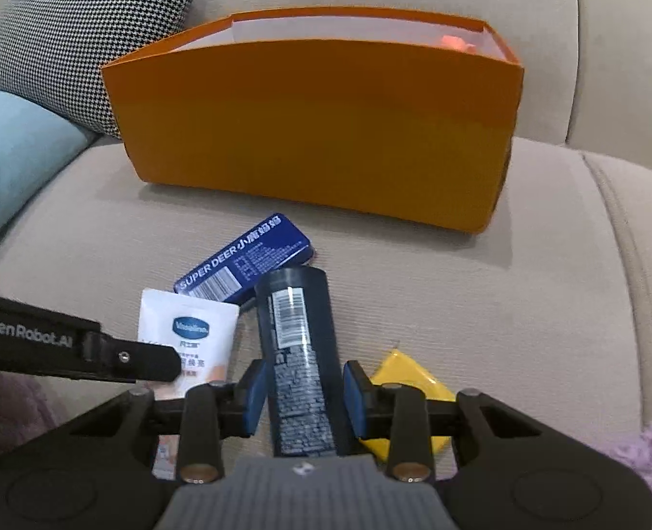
> Find a blue SUPER DEER tin and give the pixel. Answer skip if you can't see it.
x=247, y=259
> Camera-wise, the dark cylindrical can or the spot at pixel x=509, y=308, which is closer? Answer skip if you can't see it.
The closer one is the dark cylindrical can.
> Where in the image do you see a beige sofa seat, and how far from the camera (in centimeters)? Answer skip if you can't see it.
x=529, y=295, 19.6 centimeters
